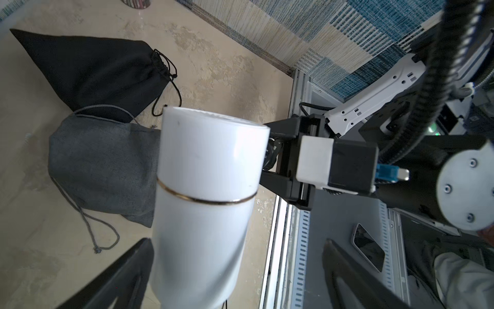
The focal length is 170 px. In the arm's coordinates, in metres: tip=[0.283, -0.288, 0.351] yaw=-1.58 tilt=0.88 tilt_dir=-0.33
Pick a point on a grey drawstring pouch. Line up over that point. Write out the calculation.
Grey drawstring pouch: pixel (103, 152)
Where the gripper would land: (238, 247)
Gap right in the picture ≈ -0.160 m
Gap up in the picture ≈ 0.118 m
Picture right, in the arm's axes = (cos(yaw), sin(yaw)) = (cos(-1.58), sin(-1.58)) = (-0.009, -1.000)
Picture up, in the arm's axes = (-sin(yaw), cos(yaw)) = (1.000, -0.009)
Move = gap right · picture right + gap up · picture up = -0.160 · (-0.009, -1.000) + 0.118 · (1.000, -0.009) = (0.119, 0.159) m
New position = tip + move = (0.283, -0.288) + (0.119, 0.159) = (0.402, -0.129) m
Distance to move = √(0.119² + 0.159²) = 0.199 m
Lined up before the move (within 0.02 m)? 0.199 ≥ 0.02, so no
